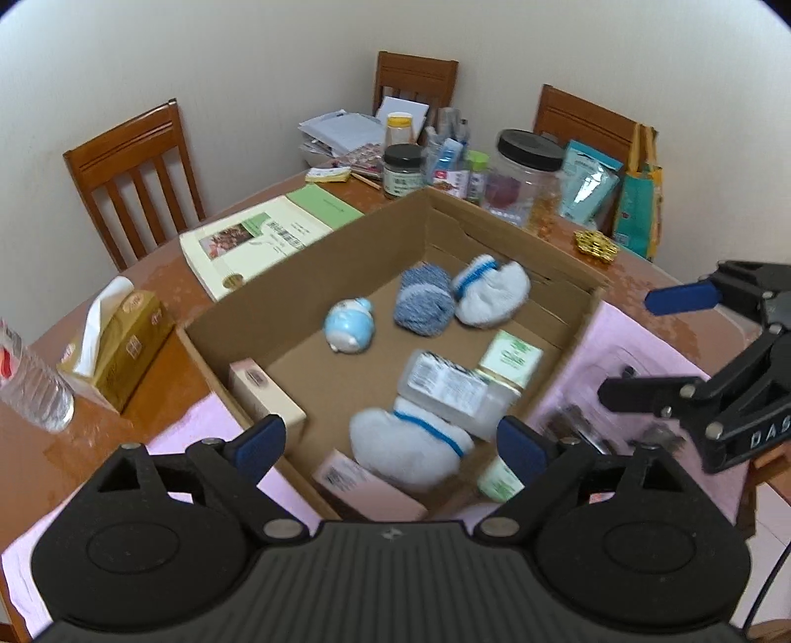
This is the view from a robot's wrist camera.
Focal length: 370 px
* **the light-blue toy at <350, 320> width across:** 1.8 inches
